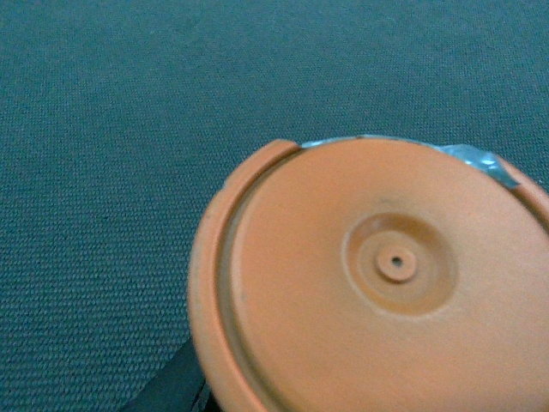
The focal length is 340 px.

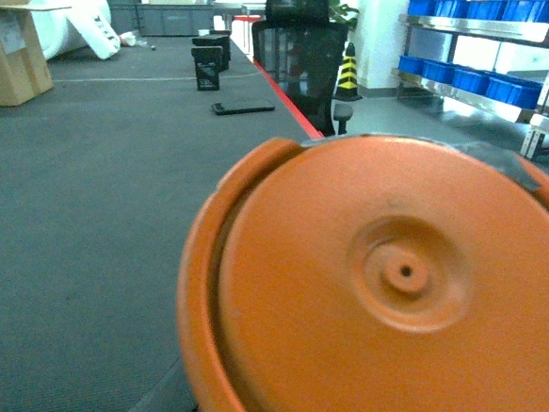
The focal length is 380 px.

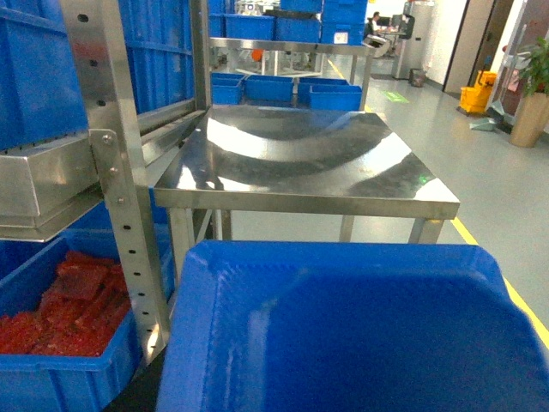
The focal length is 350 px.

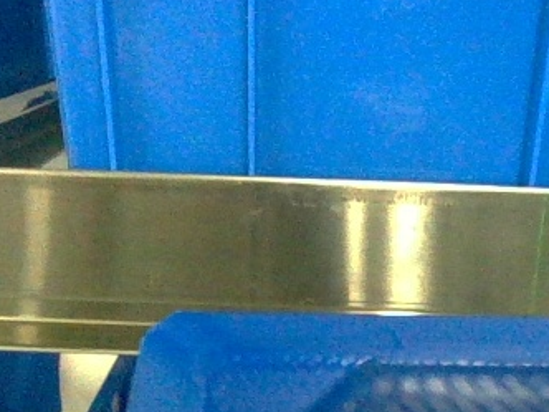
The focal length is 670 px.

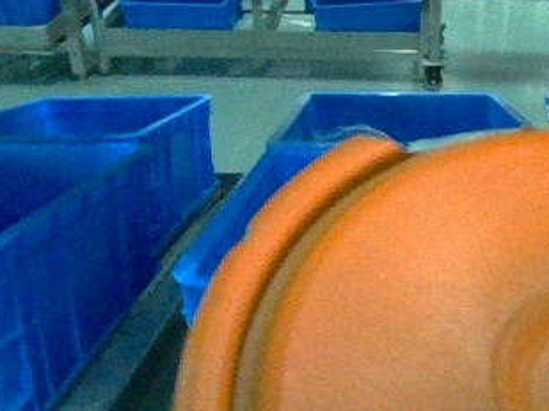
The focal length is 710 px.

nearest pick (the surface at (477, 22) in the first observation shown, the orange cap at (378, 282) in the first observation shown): orange cap at (378, 282) in the first observation shown
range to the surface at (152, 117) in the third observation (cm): 74
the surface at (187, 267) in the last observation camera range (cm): 49
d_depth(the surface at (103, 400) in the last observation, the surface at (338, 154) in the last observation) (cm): 50
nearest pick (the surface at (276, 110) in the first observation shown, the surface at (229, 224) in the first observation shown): surface at (229, 224) in the first observation shown
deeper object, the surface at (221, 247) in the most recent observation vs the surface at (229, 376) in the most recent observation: surface at (221, 247) in the most recent observation
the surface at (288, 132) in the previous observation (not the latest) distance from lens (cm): 32
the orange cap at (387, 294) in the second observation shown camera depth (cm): 7
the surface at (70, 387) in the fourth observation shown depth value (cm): 98
